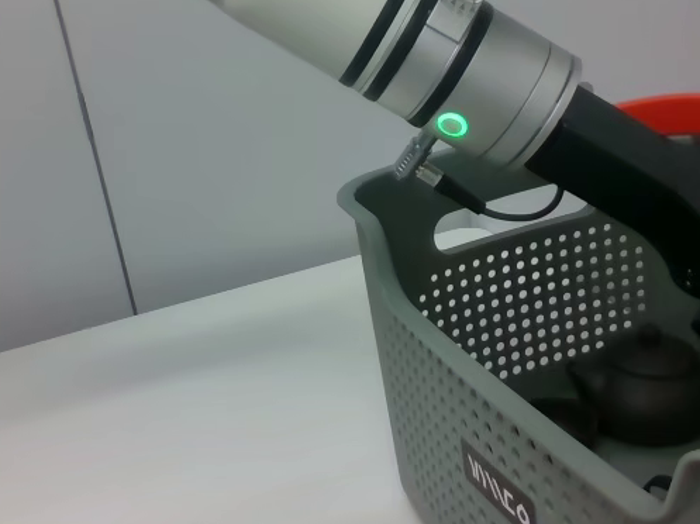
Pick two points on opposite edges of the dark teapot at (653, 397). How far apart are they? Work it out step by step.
Actual span ≈ 6.9 cm
Endpoints: (622, 337), (677, 444)
Span in the image = √((677 − 622)² + (444 − 337)²) = 120 px
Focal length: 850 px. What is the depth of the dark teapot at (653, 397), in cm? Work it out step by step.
Depth = focal length × actual span ÷ span in the image = 850 × 6.9 ÷ 120 = 48.9 cm
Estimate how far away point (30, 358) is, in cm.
75.9
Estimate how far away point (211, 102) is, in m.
0.808
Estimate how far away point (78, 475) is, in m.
0.579
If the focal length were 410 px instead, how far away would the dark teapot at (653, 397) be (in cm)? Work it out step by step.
Depth = focal length × actual span ÷ span in the image = 410 × 6.9 ÷ 120 = 23.6 cm
